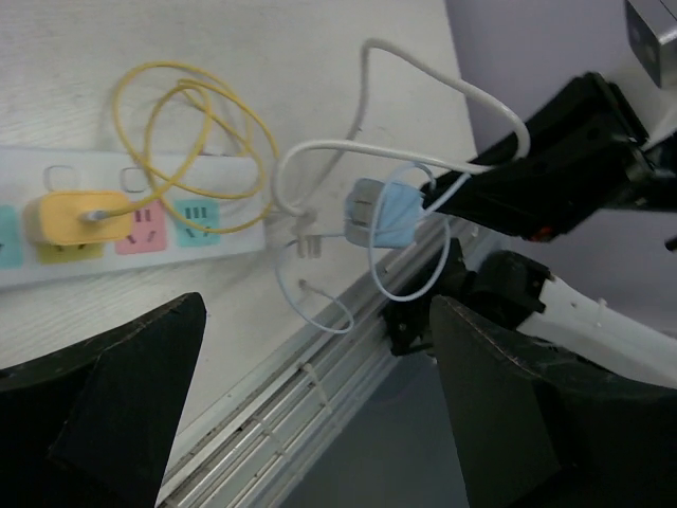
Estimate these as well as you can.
If the photo were rotated a quarter turn clockwise, would the yellow plug at (55, 221) end up nearer the top or bottom? top
Which way would a fan aimed from the white power strip at (161, 240) at the yellow plug at (55, 221) push the air, right or left as seen by the camera? left
Would a sideways shift to the camera's right take the gripper toward or away from the white power strip at (161, 240)? away from
Scanning the camera image from right to left, does the light-blue plug at (403, 201) show up earlier than the gripper? yes
